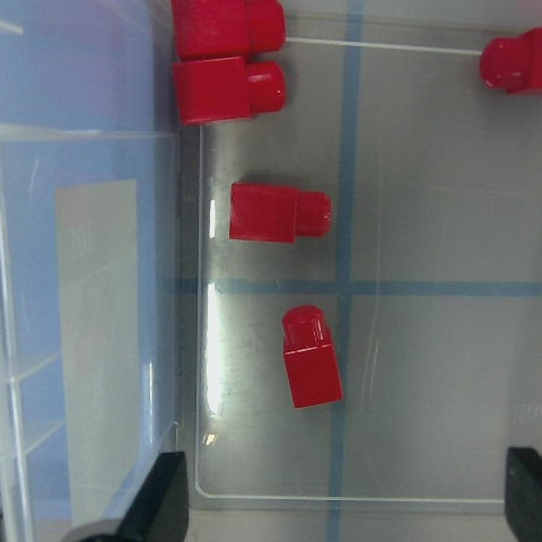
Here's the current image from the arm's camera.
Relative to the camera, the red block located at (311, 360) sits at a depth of 31.2 cm.
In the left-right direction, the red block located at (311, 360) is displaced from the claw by 0.8 cm left.
